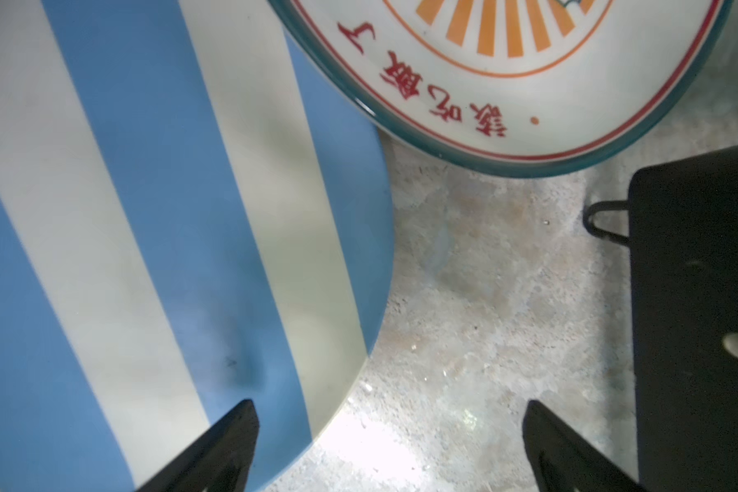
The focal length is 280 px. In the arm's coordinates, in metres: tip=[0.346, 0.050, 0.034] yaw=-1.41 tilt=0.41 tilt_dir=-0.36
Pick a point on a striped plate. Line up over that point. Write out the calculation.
Striped plate: pixel (196, 208)
Spot straight below the gripper: (373, 370)
Gap right in the picture ≈ -0.062 m
Gap up in the picture ≈ 0.066 m
Picture right, in the arm's axes = (cos(yaw), sin(yaw)) = (cos(-1.41), sin(-1.41)) = (0.160, -0.987)
Picture up, in the arm's axes = (-sin(yaw), cos(yaw)) = (0.987, 0.160)
Move = gap right × picture right + gap up × picture up = -0.062 × (0.160, -0.987) + 0.066 × (0.987, 0.160) = (0.055, 0.072) m
Target = tip + move = (0.346, 0.050) + (0.055, 0.072) = (0.401, 0.122) m
Distance to move = √(0.055² + 0.072²) = 0.091 m
Lined up before the move (within 0.02 m)? 0.091 ≥ 0.02, so no
